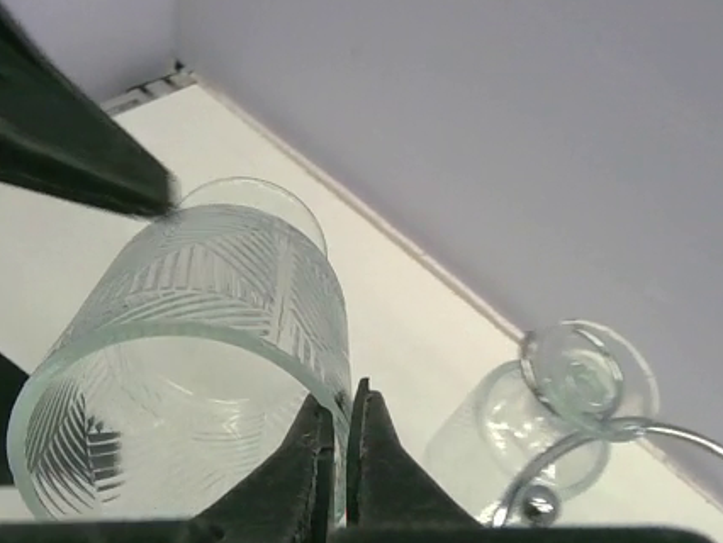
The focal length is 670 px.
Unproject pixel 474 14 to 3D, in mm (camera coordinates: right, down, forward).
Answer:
(81, -183, 488)

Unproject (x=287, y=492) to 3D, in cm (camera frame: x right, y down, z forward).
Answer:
(-1.0, 3.0, 8.8)

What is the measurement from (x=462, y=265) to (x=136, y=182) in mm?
503

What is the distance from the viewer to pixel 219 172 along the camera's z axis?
62.4 centimetres

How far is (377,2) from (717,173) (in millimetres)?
284

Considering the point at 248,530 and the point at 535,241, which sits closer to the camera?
the point at 248,530

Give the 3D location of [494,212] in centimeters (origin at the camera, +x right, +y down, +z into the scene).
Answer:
(11.2, -4.8, 56.1)

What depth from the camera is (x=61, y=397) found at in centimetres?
13.9

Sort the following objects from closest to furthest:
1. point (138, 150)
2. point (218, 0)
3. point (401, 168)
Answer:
point (138, 150)
point (401, 168)
point (218, 0)

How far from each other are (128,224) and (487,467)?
1.257 ft

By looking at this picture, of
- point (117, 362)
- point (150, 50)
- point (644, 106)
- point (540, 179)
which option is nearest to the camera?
point (117, 362)

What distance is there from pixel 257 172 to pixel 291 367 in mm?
528

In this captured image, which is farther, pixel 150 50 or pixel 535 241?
pixel 150 50

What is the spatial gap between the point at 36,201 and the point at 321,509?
0.537 meters

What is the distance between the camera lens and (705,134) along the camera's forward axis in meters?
0.422

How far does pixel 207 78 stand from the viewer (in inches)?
28.17

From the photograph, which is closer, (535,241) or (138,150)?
(138,150)

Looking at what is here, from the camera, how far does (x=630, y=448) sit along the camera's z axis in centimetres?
54.6

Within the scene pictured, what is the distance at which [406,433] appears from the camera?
19.65 inches

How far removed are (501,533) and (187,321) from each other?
95mm

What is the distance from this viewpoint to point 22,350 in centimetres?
46.2

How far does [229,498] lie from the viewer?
0.088 meters

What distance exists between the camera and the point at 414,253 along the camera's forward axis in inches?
24.53
